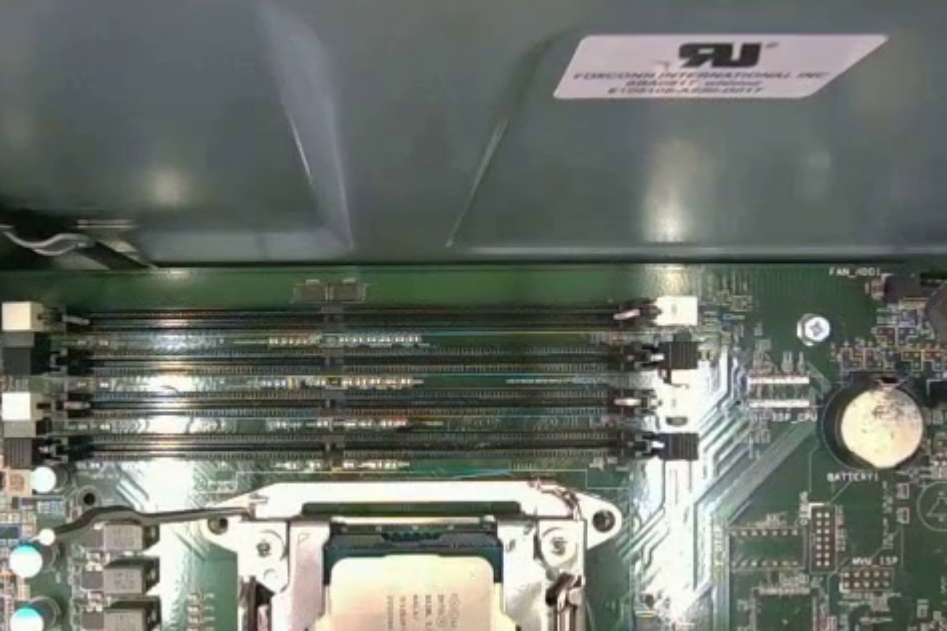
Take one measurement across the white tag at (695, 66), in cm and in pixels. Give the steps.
Physical size ≈ 3.0 cm
Edge pixels: (568, 66), (850, 66)
Size in the image = 850 − 568 = 282 px
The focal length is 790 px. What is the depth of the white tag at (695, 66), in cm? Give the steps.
Depth = focal length × physical size ÷ size in the image = 790 × 3.0 ÷ 282 = 8.4 cm
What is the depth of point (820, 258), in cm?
19.3
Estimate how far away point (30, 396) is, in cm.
17.8
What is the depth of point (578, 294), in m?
0.194
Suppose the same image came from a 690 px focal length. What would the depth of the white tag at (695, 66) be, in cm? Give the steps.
Depth = focal length × physical size ÷ size in the image = 690 × 3.0 ÷ 282 = 7.3 cm
